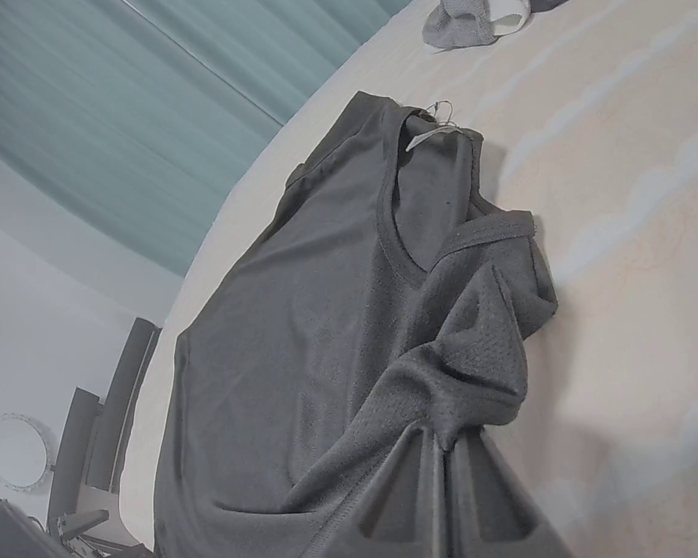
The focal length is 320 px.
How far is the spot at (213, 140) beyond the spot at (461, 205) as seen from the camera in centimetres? My estimate is 156.4 cm.
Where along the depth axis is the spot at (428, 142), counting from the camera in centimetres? About 20.7 cm from the camera.
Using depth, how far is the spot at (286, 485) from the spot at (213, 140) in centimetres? Somewhere around 192.4 cm.
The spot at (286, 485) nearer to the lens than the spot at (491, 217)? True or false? false
